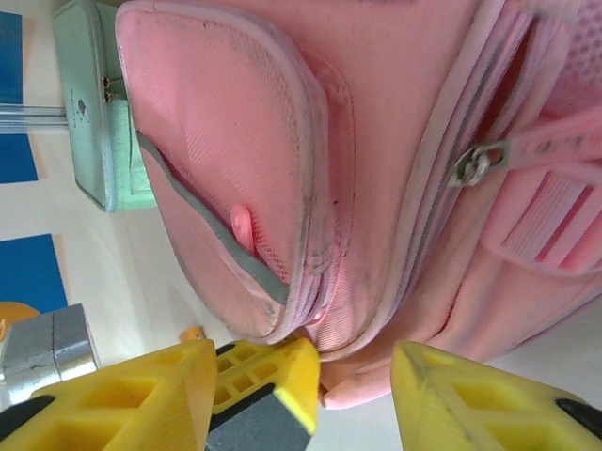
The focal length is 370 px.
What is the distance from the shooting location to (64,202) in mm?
738

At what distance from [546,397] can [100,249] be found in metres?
0.825

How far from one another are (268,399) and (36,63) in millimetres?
707

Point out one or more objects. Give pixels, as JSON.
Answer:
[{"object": "backpack", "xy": [404, 113]}]

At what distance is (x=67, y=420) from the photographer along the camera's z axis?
0.058 metres

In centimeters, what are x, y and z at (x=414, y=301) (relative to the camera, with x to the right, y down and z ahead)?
(4.5, 3.0, 14.3)

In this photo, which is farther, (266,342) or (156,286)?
(156,286)

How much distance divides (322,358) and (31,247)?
72.3 centimetres

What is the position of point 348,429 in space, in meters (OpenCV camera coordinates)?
(0.043, 0.176, 0.313)

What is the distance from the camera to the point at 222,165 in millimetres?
167

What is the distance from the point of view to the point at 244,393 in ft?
0.503

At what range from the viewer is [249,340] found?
0.597ft

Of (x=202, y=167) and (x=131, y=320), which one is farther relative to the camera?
(x=131, y=320)

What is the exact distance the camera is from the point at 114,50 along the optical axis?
0.413 metres

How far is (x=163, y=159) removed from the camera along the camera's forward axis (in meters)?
0.227

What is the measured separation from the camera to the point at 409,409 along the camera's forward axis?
0.079 metres

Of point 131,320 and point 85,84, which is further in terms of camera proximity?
point 131,320

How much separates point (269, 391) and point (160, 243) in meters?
0.509
